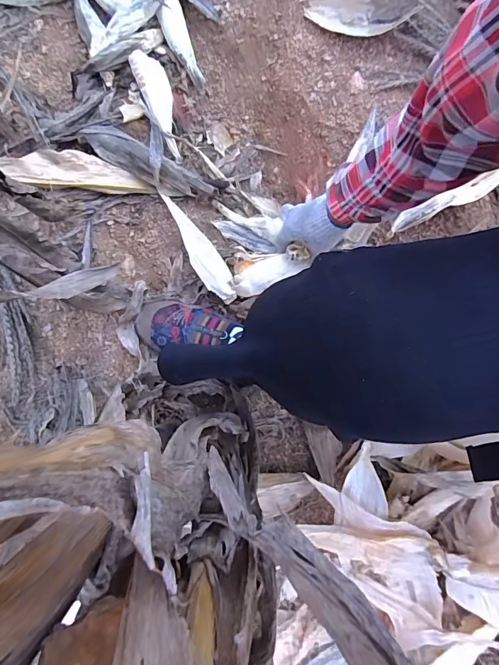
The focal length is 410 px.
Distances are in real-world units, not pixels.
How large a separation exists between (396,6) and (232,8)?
0.944ft

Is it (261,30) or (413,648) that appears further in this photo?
(261,30)

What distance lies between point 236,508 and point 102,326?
0.439m

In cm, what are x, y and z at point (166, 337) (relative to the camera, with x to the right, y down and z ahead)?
(-12.7, 0.2, 59.4)

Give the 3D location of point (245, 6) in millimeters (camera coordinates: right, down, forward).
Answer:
(-11, -607, 701)

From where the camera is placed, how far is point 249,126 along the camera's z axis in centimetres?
71.9

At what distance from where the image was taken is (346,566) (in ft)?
1.981

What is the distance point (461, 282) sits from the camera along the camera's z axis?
12.47 inches

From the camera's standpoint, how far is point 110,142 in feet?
2.073

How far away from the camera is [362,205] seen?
0.482 m

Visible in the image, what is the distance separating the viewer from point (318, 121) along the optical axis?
26.98 inches

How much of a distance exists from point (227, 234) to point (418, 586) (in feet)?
1.952

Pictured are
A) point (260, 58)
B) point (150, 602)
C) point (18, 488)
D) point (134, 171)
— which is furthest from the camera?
point (260, 58)

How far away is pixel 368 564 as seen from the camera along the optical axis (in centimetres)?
60.0

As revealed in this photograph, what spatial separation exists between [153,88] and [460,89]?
59.3 cm

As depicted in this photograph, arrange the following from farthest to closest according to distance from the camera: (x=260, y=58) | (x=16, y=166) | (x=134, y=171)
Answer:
(x=260, y=58) > (x=134, y=171) > (x=16, y=166)

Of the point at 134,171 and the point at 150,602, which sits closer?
the point at 150,602

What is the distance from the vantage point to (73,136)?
632 mm

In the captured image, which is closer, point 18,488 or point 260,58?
point 18,488

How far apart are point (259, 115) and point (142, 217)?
287 mm

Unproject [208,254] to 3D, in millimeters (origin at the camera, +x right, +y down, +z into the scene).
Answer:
(-75, -139, 683)

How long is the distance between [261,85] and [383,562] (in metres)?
0.798

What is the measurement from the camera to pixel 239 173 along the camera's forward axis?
0.706 metres
